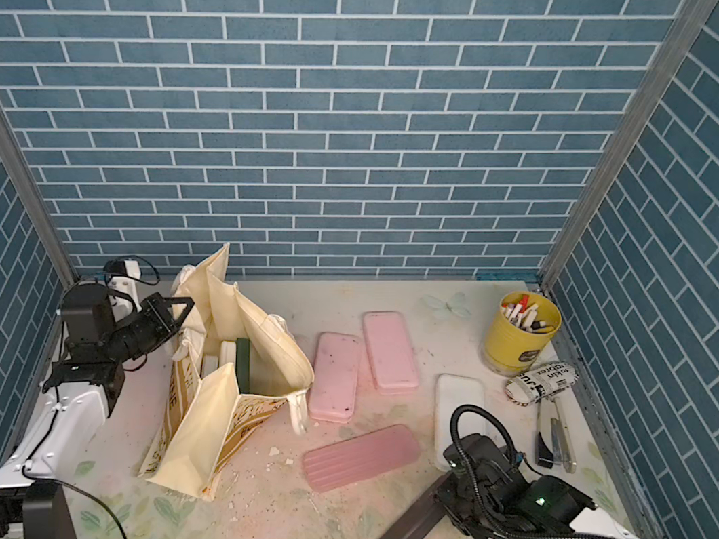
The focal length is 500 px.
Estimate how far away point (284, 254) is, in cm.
121.3
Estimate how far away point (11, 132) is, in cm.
96.5
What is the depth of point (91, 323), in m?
0.64
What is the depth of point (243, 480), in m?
0.91
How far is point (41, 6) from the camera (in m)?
0.81
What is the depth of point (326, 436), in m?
0.97
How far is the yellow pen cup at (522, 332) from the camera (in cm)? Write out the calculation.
Endpoints: (505, 371), (538, 292)
Actual span ≈ 17.1 cm
Apparent span = sqrt((538 - 505)^2 + (371 - 292)^2) = 86 px
Distance from the camera = focal length * actual span / apparent span = 500 * 17.1 / 86 = 99.4 cm
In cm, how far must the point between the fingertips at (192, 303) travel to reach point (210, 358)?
16.7
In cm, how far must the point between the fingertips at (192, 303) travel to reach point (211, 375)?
17.5
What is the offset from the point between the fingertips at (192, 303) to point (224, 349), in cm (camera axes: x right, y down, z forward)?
3.4, 8.5, 15.0
